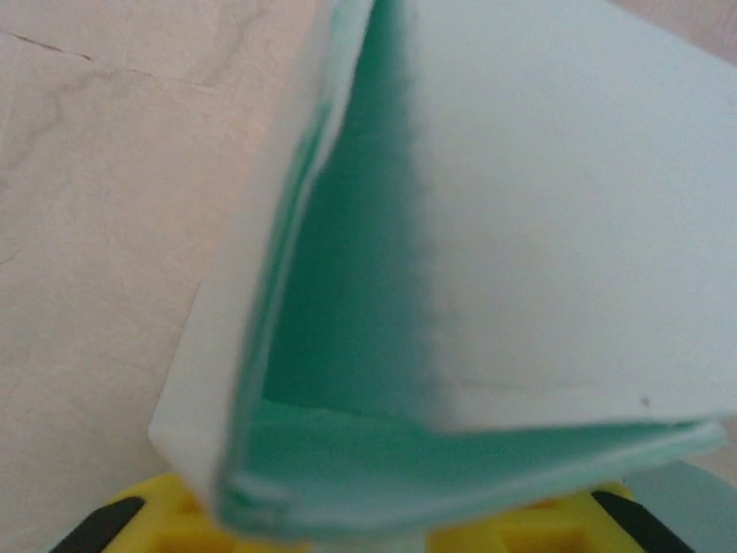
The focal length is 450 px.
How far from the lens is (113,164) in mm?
118

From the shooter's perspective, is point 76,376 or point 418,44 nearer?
point 76,376

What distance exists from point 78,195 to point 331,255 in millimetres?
68

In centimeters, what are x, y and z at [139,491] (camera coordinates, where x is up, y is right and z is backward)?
(-3.1, -3.2, -6.5)

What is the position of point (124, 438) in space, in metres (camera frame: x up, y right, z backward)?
(-0.036, -0.053, -0.101)

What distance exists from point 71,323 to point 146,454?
0.035m

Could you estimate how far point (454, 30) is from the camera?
7.85 inches

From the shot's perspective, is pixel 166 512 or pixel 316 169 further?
pixel 316 169

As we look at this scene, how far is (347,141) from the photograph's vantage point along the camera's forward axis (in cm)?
15.6

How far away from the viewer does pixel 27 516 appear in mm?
90

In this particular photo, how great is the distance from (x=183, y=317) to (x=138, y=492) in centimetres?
5.5

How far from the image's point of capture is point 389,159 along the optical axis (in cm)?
15.7

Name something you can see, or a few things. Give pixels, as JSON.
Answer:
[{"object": "card", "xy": [553, 230]}]

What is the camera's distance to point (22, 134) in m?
0.111

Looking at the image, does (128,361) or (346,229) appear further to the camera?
(346,229)

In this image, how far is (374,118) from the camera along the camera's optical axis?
6.42 inches

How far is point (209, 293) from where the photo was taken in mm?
126
